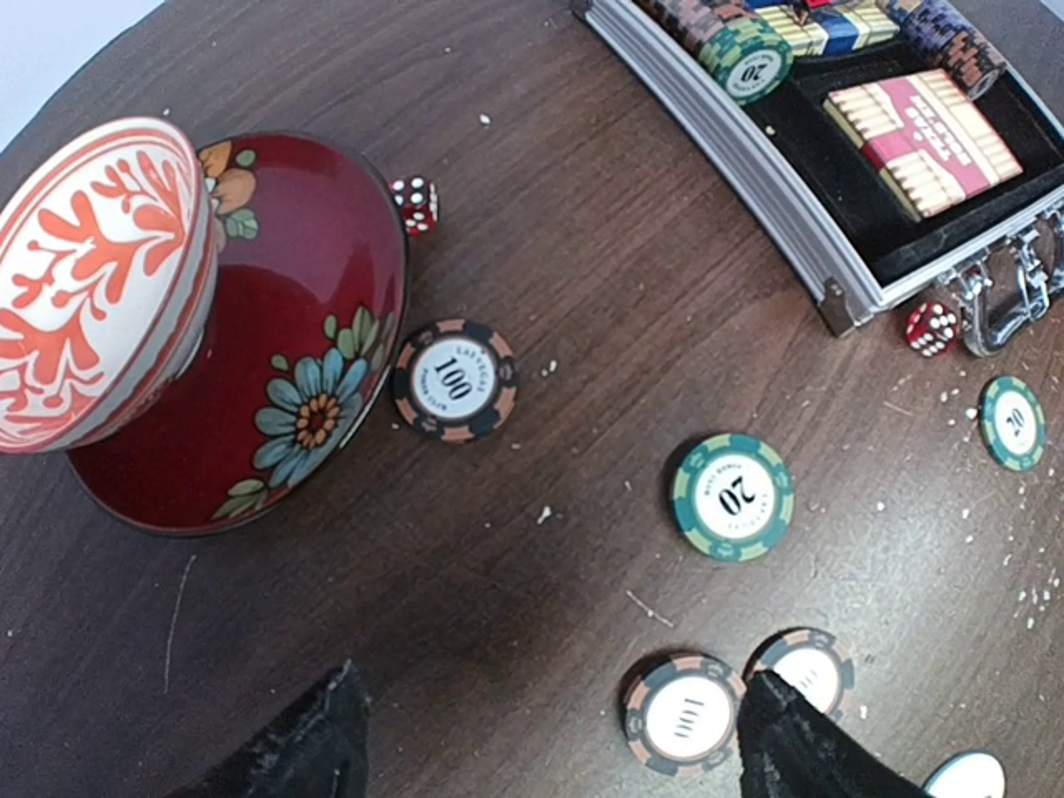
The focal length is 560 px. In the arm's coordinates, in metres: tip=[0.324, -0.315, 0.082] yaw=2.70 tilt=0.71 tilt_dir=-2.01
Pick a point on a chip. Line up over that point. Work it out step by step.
Chip: pixel (456, 369)
Going straight down, the gripper lands at: (552, 654)
Gap right in the picture ≈ -0.031 m
Gap up in the picture ≈ 0.088 m
Picture right, in the arm's axes = (cos(yaw), sin(yaw)) = (cos(2.70), sin(2.70)) = (-0.904, 0.427)
Picture up, in the arm's axes = (-sin(yaw), cos(yaw)) = (-0.427, -0.904)
Move = gap right * picture right + gap up * picture up = -0.031 * (-0.904, 0.427) + 0.088 * (-0.427, -0.904) = (-0.010, -0.093) m
Goal = tip + move = (0.324, -0.315) + (-0.010, -0.093) = (0.314, -0.408) m
Length of the move = sqrt((-0.010)^2 + (-0.093)^2) = 0.094 m
Already lined up (within 0.02 m)? 0.094 >= 0.02, so no
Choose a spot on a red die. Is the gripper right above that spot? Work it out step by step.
Red die: pixel (933, 331)
Going straight down, the gripper lands at: (552, 654)
Gap right in the picture ≈ 0.140 m
Gap up in the picture ≈ 0.103 m
Picture right, in the arm's axes = (cos(yaw), sin(yaw)) = (cos(2.70), sin(2.70)) = (-0.904, 0.427)
Picture up, in the arm's axes = (-sin(yaw), cos(yaw)) = (-0.427, -0.904)
Move = gap right * picture right + gap up * picture up = 0.140 * (-0.904, 0.427) + 0.103 * (-0.427, -0.904) = (-0.171, -0.033) m
Goal = tip + move = (0.324, -0.315) + (-0.171, -0.033) = (0.153, -0.348) m
Length of the move = sqrt((-0.171)^2 + (-0.033)^2) = 0.174 m
Lined up (within 0.02 m)? 0.174 >= 0.02, so no
